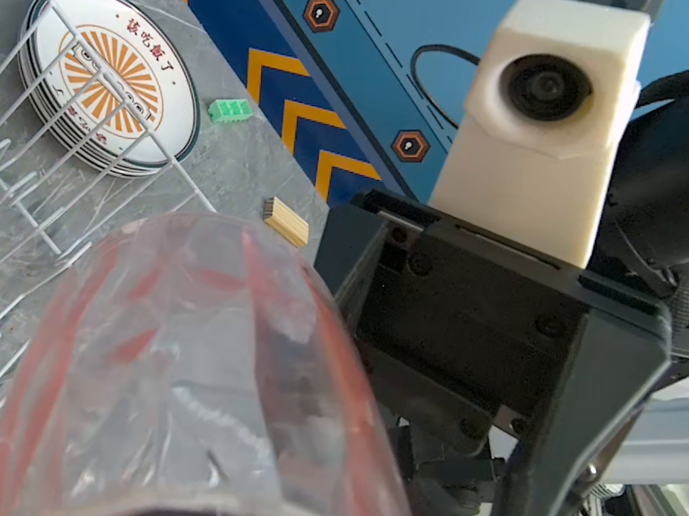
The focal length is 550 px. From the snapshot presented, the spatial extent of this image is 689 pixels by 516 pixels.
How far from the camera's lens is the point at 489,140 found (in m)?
0.185

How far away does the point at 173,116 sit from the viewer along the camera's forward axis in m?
0.502

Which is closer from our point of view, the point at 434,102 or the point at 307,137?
the point at 434,102

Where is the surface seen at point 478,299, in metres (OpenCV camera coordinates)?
(0.040, 0.011, 0.197)

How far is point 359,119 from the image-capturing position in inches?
29.34

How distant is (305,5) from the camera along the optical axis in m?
0.680

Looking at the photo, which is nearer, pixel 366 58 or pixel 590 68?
pixel 590 68

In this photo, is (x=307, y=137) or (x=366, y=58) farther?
(x=307, y=137)

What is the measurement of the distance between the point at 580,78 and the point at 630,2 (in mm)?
19

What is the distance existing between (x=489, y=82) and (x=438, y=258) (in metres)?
0.055

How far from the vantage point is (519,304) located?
0.192 metres

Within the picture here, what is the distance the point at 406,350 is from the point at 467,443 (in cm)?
3.2

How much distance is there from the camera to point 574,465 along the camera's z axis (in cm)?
15.8

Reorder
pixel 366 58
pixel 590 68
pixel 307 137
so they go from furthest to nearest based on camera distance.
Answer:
1. pixel 307 137
2. pixel 366 58
3. pixel 590 68

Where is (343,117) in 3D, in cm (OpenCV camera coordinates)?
(-0.6, -17.7, 75.0)

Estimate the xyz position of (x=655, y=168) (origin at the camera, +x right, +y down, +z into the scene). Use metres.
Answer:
(0.111, -0.033, 0.243)

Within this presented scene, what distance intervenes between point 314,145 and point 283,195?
14.0 centimetres

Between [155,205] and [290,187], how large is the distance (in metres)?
0.227

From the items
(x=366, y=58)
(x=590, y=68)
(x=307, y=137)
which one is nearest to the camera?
(x=590, y=68)

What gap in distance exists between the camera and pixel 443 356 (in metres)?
0.210

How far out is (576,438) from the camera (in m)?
0.161

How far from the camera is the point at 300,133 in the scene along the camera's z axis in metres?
0.775

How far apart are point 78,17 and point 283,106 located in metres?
0.354
